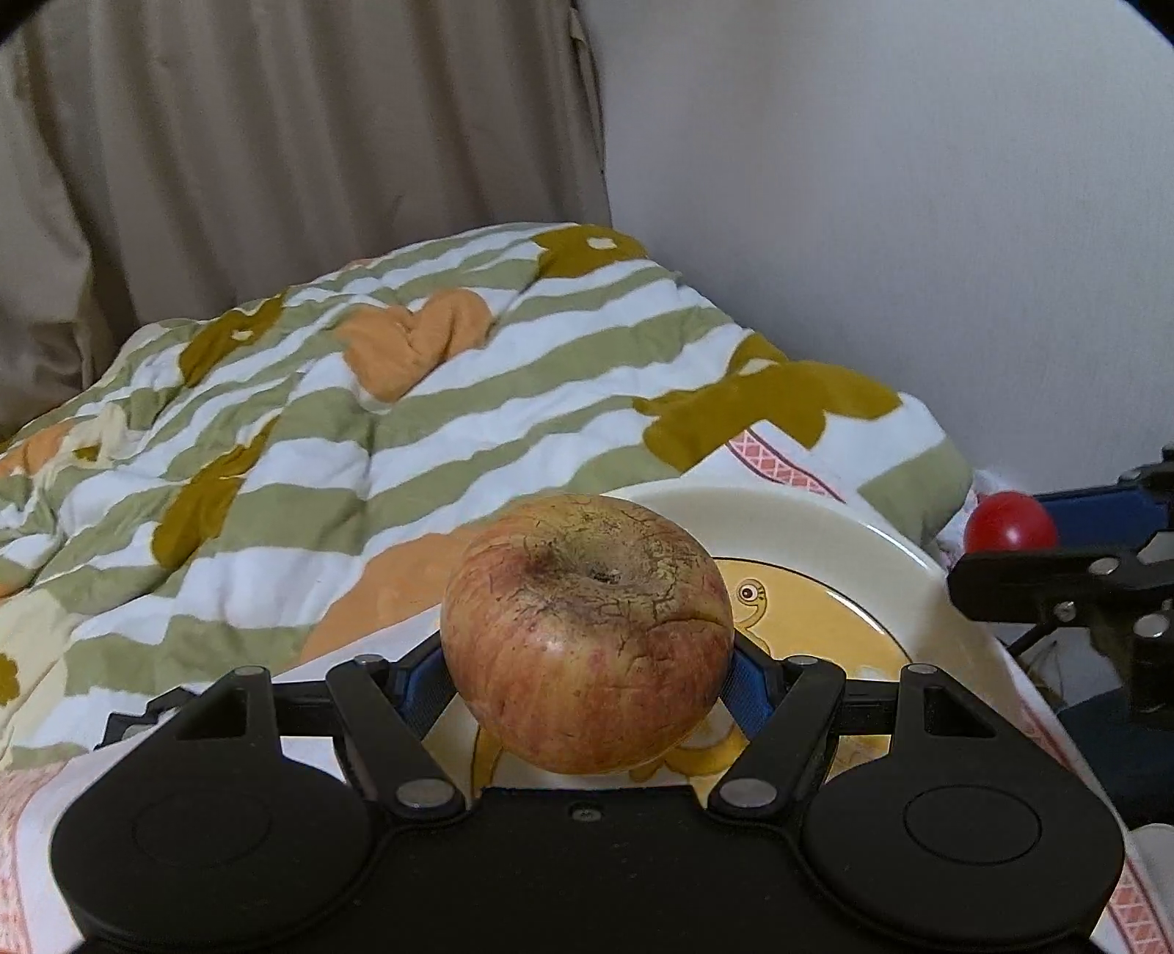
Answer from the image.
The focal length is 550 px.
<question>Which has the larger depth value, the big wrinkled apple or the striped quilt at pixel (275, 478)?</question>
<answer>The striped quilt.</answer>
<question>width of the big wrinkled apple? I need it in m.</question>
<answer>0.062 meters.</answer>
